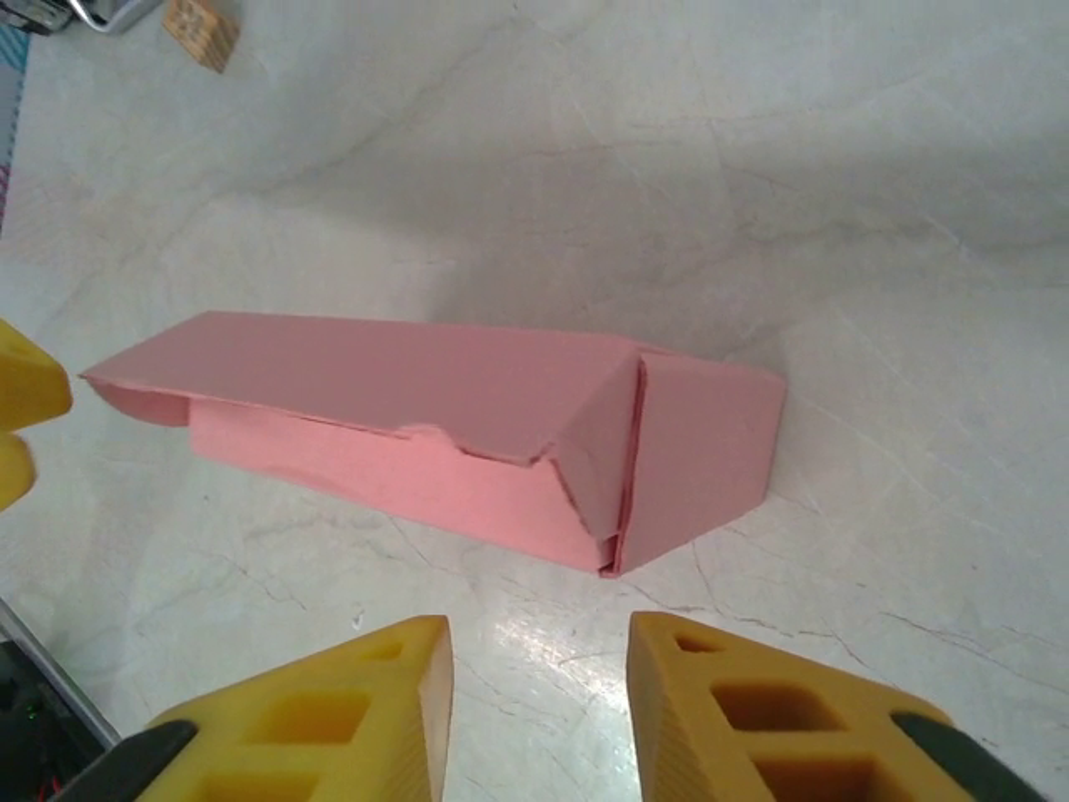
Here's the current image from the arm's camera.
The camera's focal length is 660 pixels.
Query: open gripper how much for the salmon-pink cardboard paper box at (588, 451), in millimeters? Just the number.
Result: 44
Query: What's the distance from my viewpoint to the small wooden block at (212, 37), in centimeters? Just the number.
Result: 37.2
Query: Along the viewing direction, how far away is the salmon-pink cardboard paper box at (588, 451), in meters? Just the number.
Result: 0.111
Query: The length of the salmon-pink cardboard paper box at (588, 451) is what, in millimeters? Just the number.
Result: 189
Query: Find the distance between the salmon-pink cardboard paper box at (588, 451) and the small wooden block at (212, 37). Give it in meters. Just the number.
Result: 0.390
